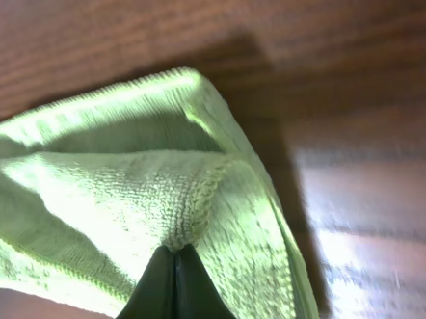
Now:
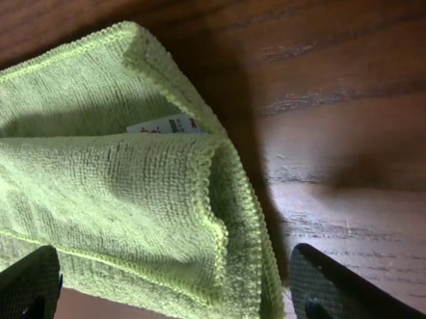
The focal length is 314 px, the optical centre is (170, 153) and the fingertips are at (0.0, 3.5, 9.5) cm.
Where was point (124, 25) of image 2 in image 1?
[186, 72]
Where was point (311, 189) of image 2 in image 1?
[360, 239]
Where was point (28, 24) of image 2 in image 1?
[84, 64]
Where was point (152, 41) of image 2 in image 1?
[212, 91]
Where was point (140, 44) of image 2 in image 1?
[200, 93]
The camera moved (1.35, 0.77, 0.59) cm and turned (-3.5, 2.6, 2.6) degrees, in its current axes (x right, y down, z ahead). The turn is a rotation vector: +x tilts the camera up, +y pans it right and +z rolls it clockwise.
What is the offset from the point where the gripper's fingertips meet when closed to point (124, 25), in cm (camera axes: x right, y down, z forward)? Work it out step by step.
In image 1: (186, 72)
Lens distortion: small
Without the rotation = (186, 72) rotated by (3.5, -2.6, -2.6) degrees = (168, 51)
Disparity in x = 168 - 124 = 44 px
Pixels from centre = 168 - 170 = -2 px
Depth = (focal length * move right - pixels from centre * move ahead) / disparity = (314 * 1.35 - (-2) * 0.59) / 44 = (423.9 - (-1.18)) / 44 = 425.08 / 44 = 9.7 cm
Right of the camera = (x - centre x) * depth / focal length = (124 - 170) * 9.7 / 314 = -1.4 cm
Down from the camera = (y - centre y) * depth / focal length = (25 - 153) * 9.7 / 314 = -4.0 cm
From the fingertips = (right, down, depth) - fingertips = (-1.4, -4.0, 9.7) - (0.0, 3.5, 9.5) = (-1.4, -7.5, 0.2) cm
Would closing now pinch that exact spot? no
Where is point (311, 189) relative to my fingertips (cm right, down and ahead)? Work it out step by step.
In image 1: (360, 239)
Lens distortion: small
Without the rotation = (360, 239) rotated by (3.5, -2.6, -2.6) degrees = (342, 209)
Disparity in x = 342 - 311 = 31 px
Pixels from centre = 342 - 170 = 172 px
Depth = (focal length * move right - pixels from centre * move ahead) / disparity = (314 * 1.35 - 172 * 0.59) / 31 = (423.9 - 101.48) / 31 = 322.42 / 31 = 10.4 cm
Right of the camera = (x - centre x) * depth / focal length = (311 - 170) * 10.4 / 314 = 4.7 cm
Down from the camera = (y - centre y) * depth / focal length = (189 - 153) * 10.4 / 314 = 1.2 cm
From the fingertips = (right, down, depth) - fingertips = (4.7, 1.2, 10.4) - (0.0, 3.5, 9.5) = (4.7, -2.3, 0.9) cm
Would closing now pinch that exact spot? no
